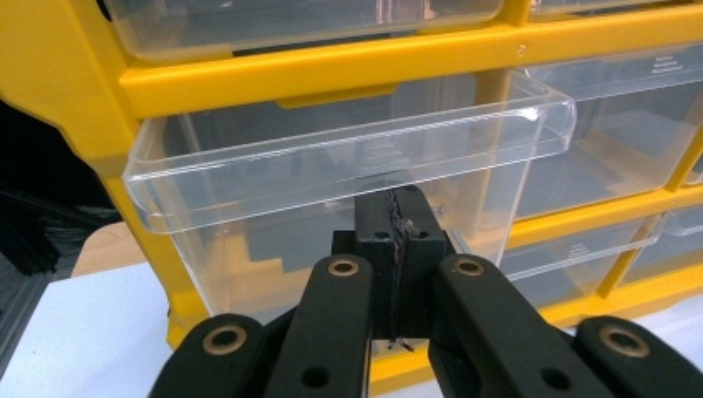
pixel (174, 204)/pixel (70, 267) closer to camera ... Pixel (174, 204).
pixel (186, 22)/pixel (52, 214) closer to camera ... Pixel (186, 22).
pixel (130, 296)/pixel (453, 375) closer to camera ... Pixel (453, 375).
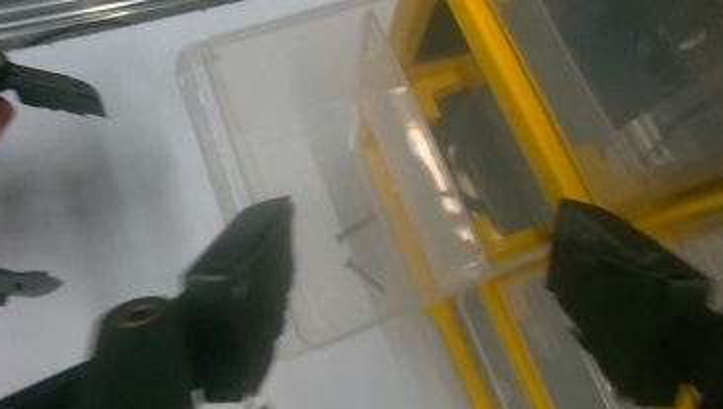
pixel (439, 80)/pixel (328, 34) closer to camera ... Pixel (328, 34).
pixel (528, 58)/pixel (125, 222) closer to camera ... Pixel (528, 58).
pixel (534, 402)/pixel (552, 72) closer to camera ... Pixel (552, 72).
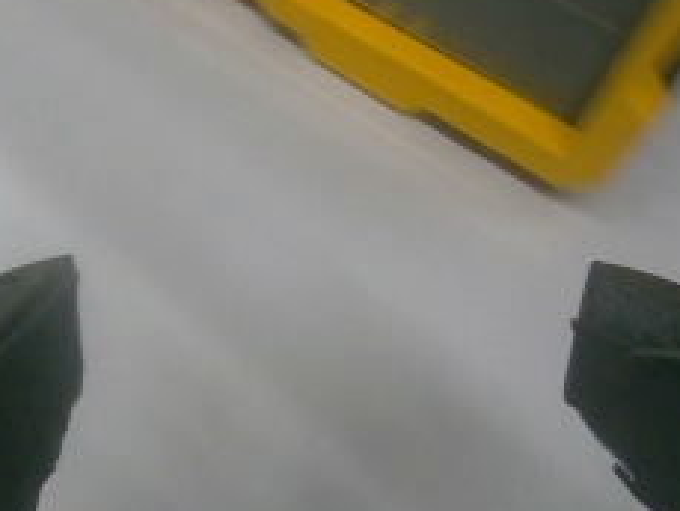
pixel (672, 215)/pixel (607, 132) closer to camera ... Pixel (607, 132).
